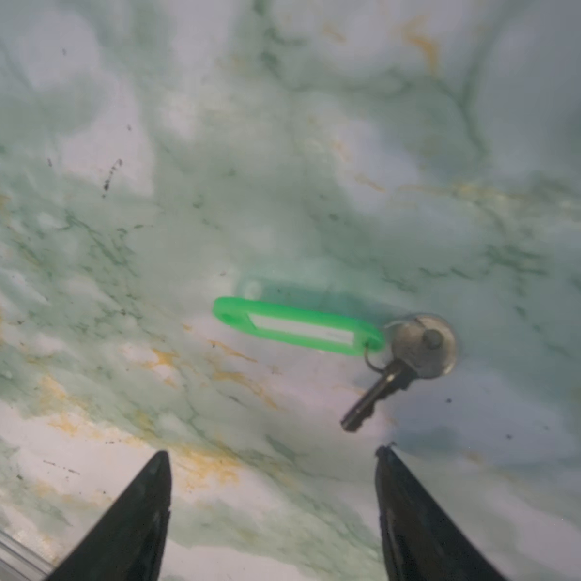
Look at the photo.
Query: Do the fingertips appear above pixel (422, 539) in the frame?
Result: yes
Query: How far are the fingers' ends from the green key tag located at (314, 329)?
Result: 41 millimeters
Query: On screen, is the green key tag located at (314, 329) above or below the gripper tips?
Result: above
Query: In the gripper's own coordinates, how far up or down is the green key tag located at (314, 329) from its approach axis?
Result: up 36 millimeters
